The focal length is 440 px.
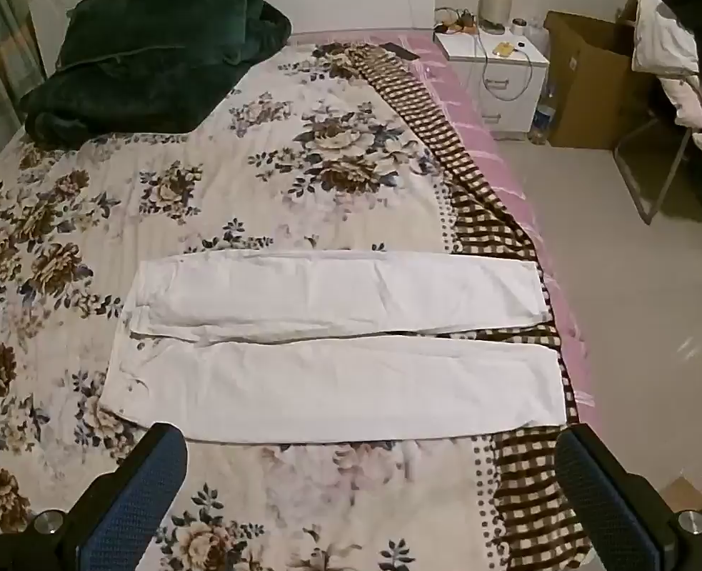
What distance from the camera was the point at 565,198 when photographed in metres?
1.661

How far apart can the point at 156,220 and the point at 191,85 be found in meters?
0.506

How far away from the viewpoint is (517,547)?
1.836ft

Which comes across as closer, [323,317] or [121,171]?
[323,317]

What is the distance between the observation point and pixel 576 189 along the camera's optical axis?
1693mm

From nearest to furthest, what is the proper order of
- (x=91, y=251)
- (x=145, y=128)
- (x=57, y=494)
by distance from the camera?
(x=57, y=494) → (x=91, y=251) → (x=145, y=128)

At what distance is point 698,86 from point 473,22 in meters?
0.978

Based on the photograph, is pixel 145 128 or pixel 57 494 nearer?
pixel 57 494

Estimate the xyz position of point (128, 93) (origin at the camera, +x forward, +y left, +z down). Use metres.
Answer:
(1.125, 0.681, -0.586)

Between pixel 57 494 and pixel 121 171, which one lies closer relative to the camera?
pixel 57 494

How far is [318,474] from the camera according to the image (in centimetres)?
64.1

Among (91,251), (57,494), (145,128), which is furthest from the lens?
(145,128)

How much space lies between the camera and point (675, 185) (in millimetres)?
1744

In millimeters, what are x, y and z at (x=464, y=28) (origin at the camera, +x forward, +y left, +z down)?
(1597, -469, -1100)

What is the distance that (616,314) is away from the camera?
134.0cm

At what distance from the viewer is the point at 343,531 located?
1.968 ft

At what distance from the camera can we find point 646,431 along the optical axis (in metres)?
1.087

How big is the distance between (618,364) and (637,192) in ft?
2.985

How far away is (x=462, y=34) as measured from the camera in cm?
158.7

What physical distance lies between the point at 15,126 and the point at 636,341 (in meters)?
2.571

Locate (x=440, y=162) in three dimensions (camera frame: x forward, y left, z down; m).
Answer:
(1.024, -0.216, -0.299)

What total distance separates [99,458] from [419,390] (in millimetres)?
579

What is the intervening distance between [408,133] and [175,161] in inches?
24.69
